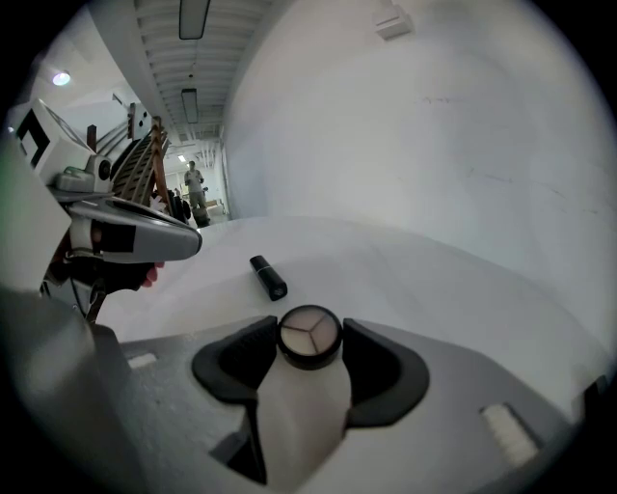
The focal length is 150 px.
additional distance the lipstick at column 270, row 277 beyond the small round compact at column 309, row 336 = 59 mm
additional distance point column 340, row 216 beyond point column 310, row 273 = 305 mm
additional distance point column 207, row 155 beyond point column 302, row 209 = 2354 mm
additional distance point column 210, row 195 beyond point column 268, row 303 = 3173 mm
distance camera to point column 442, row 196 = 237 mm
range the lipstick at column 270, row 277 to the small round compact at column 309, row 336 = 79 mm
